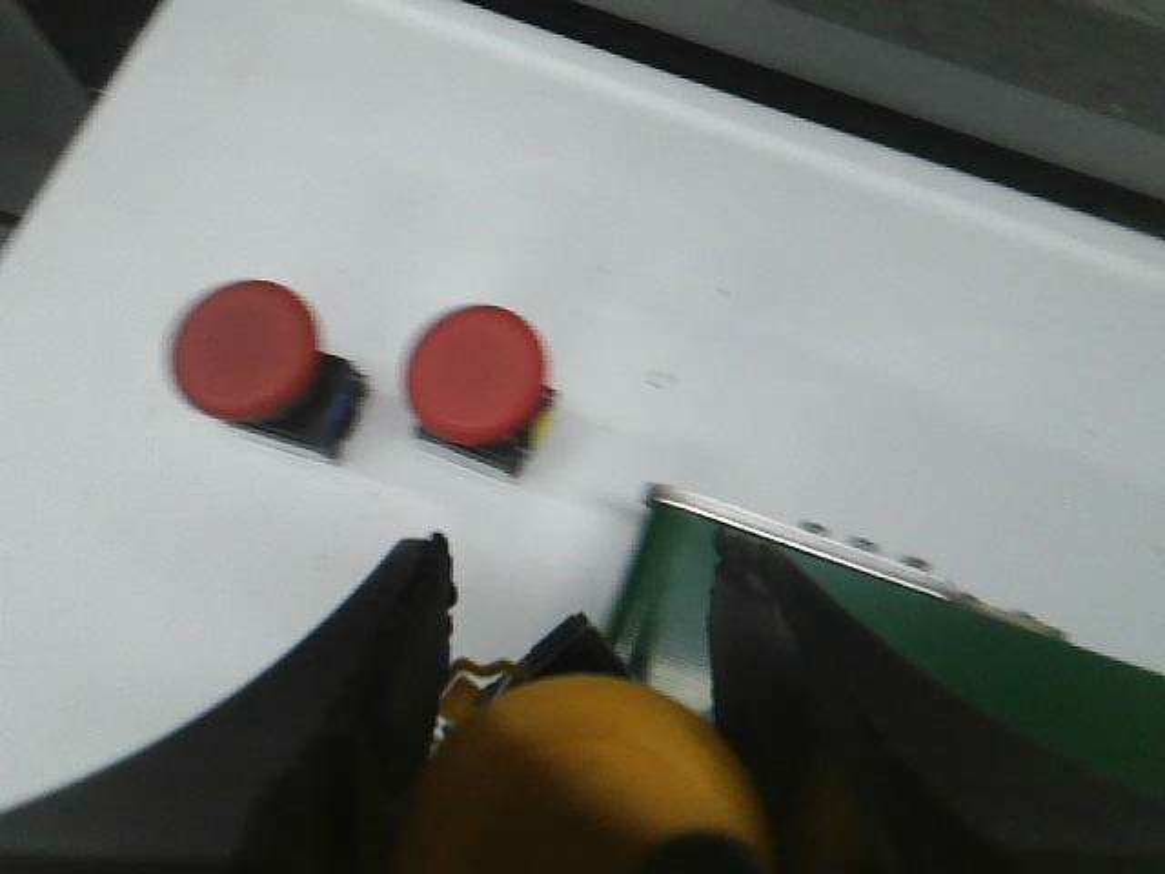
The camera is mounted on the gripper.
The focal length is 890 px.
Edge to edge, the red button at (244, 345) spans 3.5 cm.
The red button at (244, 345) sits 22.9 cm from the camera.
